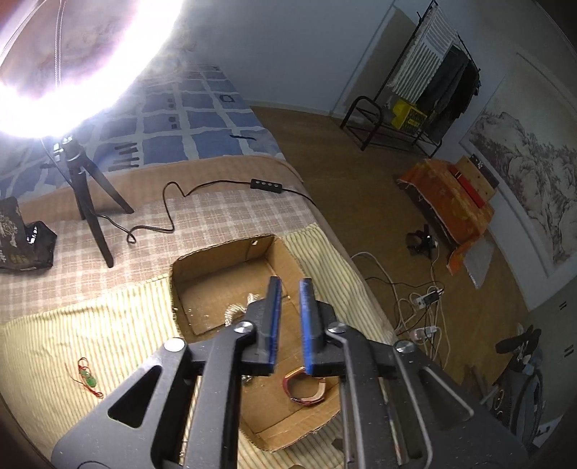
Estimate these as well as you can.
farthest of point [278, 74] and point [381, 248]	Point [278, 74]
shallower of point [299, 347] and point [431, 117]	Point [299, 347]
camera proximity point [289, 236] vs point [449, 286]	Point [289, 236]
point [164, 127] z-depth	531 millimeters
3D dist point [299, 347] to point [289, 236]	198 millimeters
